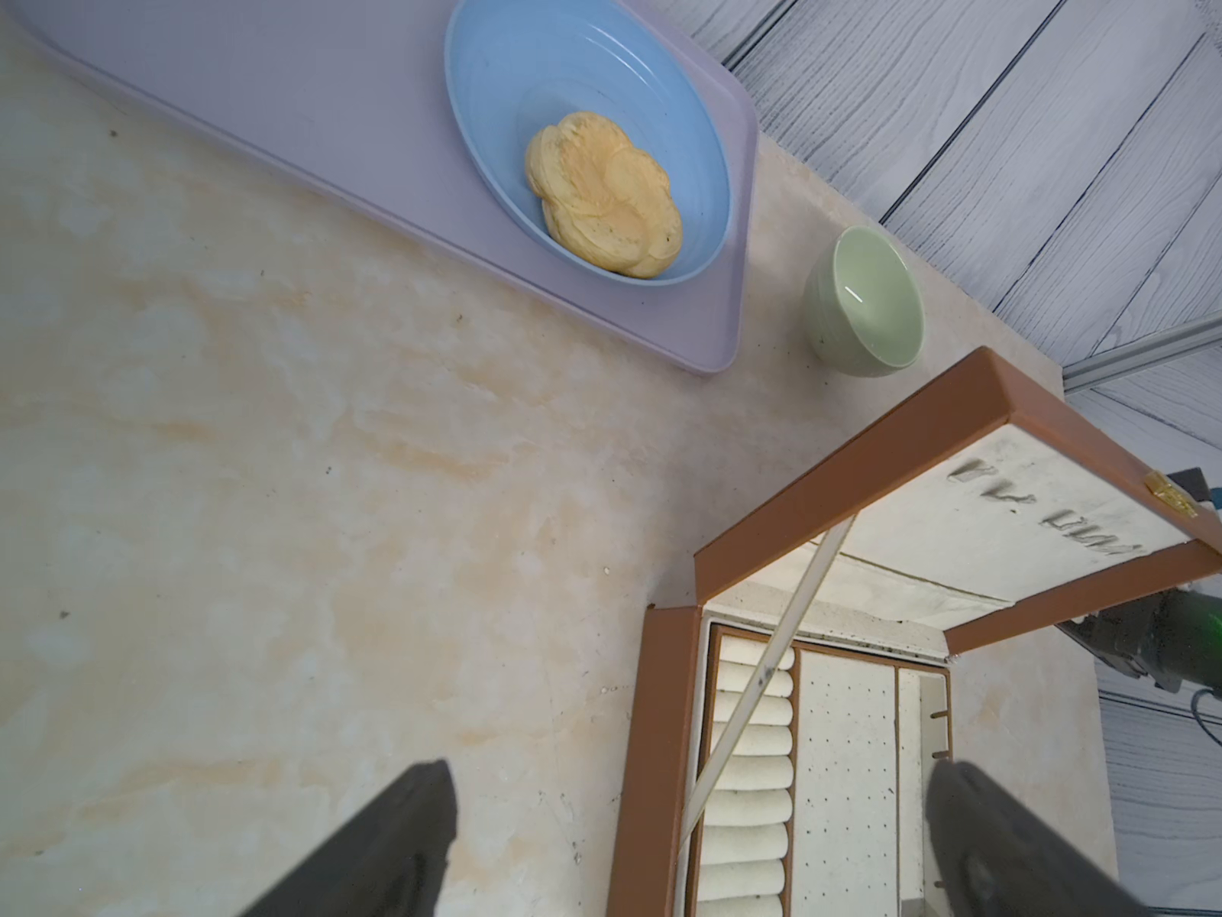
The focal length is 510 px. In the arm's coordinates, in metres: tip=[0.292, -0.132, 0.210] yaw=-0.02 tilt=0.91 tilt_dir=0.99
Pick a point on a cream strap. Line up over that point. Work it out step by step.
Cream strap: pixel (788, 625)
Where the gripper would land: (451, 683)
Error right in the image ≈ 0.103 m
Error up in the image ≈ 0.025 m
Image right, in the arm's axes = (cos(yaw), sin(yaw)) = (cos(-0.02), sin(-0.02)) = (1.000, -0.020)
Image up, in the arm's axes = (-sin(yaw), cos(yaw)) = (0.020, 1.000)
Move = error right × image right + error up × image up = 0.103 × (1.000, -0.020) + 0.025 × (0.020, 1.000) = (0.103, 0.023) m
Target = tip + move = (0.292, -0.132) + (0.103, 0.023) = (0.395, -0.109) m
Length of the move = √(0.103² + 0.023²) = 0.106 m
Lined up to begin with (within 0.02 m)? 0.106 ≥ 0.02, so no
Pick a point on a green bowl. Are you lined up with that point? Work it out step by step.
Green bowl: pixel (864, 300)
Where the gripper would land: (451, 683)
Error right in the image ≈ 0.305 m
Error up in the image ≈ 0.282 m
Image right, in the arm's axes = (cos(yaw), sin(yaw)) = (cos(-0.02), sin(-0.02)) = (1.000, -0.020)
Image up, in the arm's axes = (-sin(yaw), cos(yaw)) = (0.020, 1.000)
Move = error right × image right + error up × image up = 0.305 × (1.000, -0.020) + 0.282 × (0.020, 1.000) = (0.311, 0.276) m
Target = tip + move = (0.292, -0.132) + (0.311, 0.276) = (0.603, 0.144) m
Length of the move = √(0.311² + 0.276²) = 0.416 m
Lined up (within 0.02 m)? 0.416 ≥ 0.02, so no
